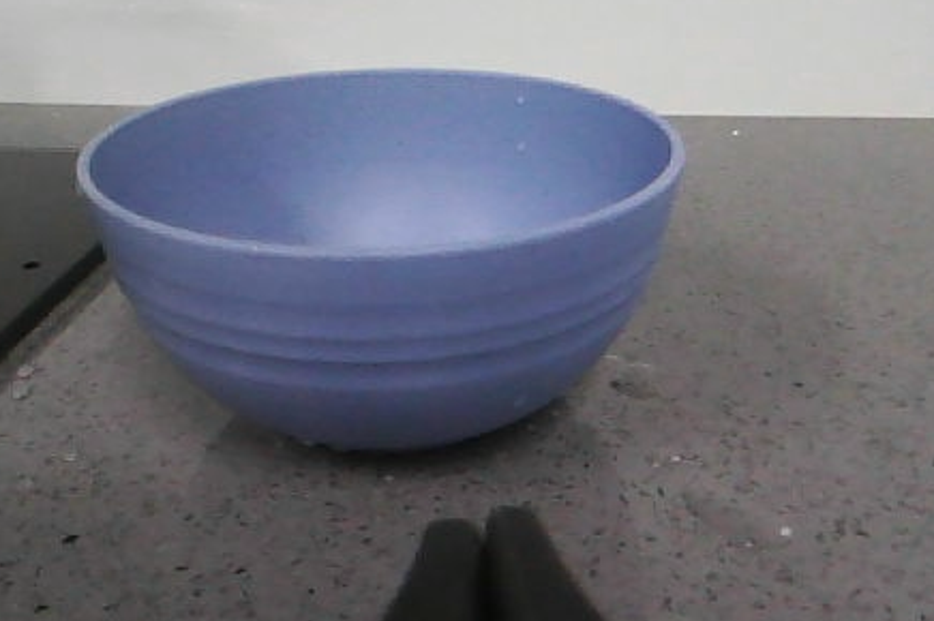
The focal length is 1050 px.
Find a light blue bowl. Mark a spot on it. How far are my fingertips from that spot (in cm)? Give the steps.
Where the fingertips would meet: at (494, 592), depth ~ 11.7 cm
Light blue bowl: at (386, 260), depth ~ 19.8 cm
Ahead = object depth - fingertip depth = 19.8 - 11.7 = 8.1 cm
Right of the fingertips ~ -2.0 cm
Down from the fingertips ~ -4.1 cm
Distance = sqrt(ahead**2 + right**2 + down**2) = sqrt(8.1**2 + (-2.0)**2 + (-4.1)**2) = 9.3 cm
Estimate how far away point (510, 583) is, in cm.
9.5
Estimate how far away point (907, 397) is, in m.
0.295
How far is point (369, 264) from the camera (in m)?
0.198
